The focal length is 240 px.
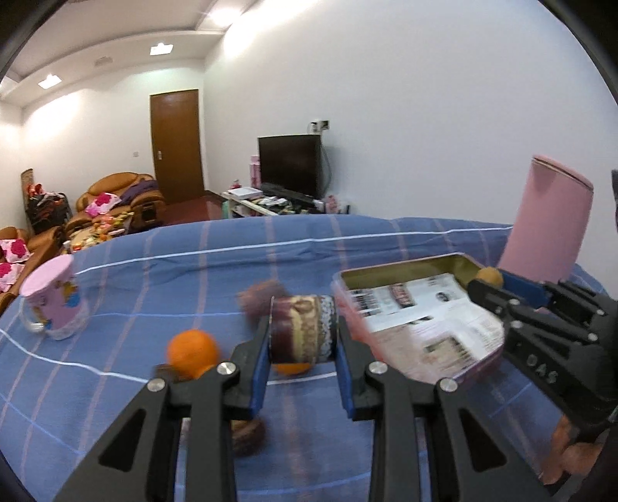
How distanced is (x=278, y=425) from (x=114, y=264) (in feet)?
1.05

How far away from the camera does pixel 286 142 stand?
1598mm

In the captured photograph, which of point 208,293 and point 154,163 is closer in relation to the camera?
point 208,293

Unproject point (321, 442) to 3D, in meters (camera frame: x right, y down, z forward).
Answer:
(0.013, 0.123, 0.129)

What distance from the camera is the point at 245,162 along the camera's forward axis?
2548 mm

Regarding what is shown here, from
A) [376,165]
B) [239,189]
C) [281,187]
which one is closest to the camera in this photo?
[376,165]

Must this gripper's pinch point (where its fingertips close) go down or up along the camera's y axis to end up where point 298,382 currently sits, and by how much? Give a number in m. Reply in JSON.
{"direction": "down", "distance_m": 0.062}

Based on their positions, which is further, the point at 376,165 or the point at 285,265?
the point at 376,165

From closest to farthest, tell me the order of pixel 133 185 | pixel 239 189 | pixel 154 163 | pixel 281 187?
pixel 281 187 < pixel 239 189 < pixel 133 185 < pixel 154 163

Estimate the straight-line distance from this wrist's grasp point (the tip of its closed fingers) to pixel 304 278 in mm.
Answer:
157

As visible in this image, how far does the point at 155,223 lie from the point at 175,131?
1833 mm

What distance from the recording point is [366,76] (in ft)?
3.42

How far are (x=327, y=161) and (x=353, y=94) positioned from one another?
522 mm

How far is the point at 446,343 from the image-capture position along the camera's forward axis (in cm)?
20.0

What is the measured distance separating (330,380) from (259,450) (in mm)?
82

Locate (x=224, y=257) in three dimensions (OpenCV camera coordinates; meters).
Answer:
(-0.098, -0.009, 0.290)

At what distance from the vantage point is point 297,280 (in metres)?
0.28

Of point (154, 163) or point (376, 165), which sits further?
point (154, 163)

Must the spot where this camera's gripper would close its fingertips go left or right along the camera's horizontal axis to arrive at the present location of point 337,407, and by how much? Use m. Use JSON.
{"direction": "right", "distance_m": 0.026}

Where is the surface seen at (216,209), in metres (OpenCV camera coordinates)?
(-1.281, -0.812, 3.310)

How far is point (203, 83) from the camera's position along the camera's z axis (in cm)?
306.4

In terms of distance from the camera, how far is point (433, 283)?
284 mm

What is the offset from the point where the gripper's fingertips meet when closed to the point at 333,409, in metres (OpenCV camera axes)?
(0.023, 0.075, 0.023)

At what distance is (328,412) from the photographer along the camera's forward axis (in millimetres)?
152

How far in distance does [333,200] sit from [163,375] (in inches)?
58.29

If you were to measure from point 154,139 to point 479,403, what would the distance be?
4.50 meters

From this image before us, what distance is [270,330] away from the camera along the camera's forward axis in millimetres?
100
